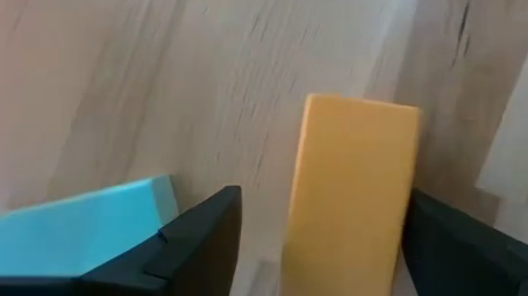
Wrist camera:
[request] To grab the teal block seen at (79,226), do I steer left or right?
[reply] left
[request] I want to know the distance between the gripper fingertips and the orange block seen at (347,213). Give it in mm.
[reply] 17
